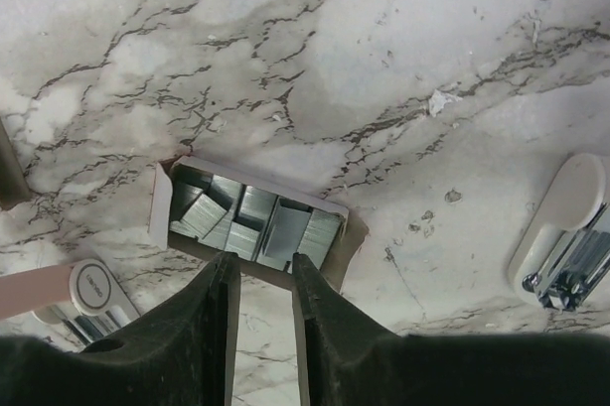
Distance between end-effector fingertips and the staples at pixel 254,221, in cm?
roughly 2.7 cm
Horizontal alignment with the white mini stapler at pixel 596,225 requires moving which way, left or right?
right
